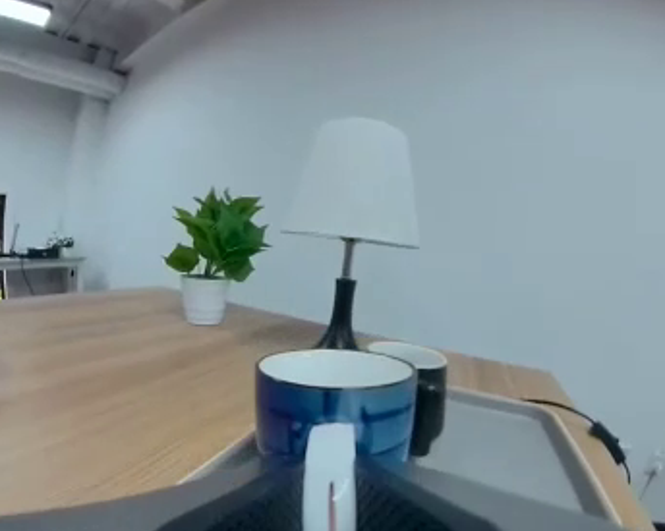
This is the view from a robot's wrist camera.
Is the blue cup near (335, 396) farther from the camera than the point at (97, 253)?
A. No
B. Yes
A.
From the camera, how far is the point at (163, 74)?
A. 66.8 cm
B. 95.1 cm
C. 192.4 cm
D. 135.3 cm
C.
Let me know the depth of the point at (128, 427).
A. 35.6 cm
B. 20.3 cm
B.
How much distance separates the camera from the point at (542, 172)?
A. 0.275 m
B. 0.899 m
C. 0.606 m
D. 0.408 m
B.
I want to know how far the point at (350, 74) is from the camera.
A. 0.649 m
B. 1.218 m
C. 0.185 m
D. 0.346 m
B.
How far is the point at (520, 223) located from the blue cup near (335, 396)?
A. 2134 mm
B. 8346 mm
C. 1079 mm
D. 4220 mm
C.
